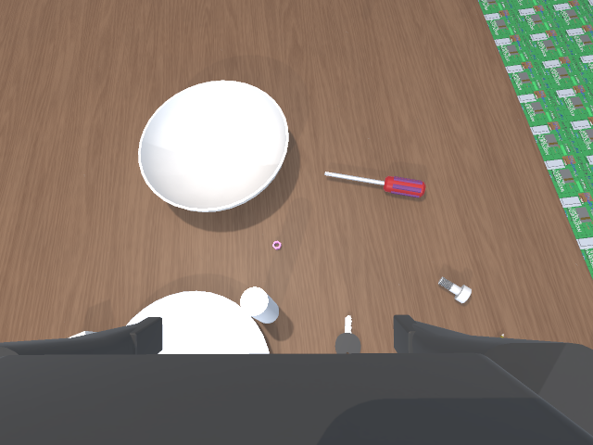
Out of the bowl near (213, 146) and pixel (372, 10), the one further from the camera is pixel (372, 10).
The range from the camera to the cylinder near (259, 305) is 33.2 cm.
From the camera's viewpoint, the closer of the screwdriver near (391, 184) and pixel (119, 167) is the screwdriver near (391, 184).
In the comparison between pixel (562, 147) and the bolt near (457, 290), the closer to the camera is the bolt near (457, 290).
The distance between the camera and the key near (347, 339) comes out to 38.8 cm.
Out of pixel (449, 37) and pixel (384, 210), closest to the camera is pixel (384, 210).
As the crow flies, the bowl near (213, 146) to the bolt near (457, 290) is 36.4 cm.
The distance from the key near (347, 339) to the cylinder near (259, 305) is 11.9 cm.
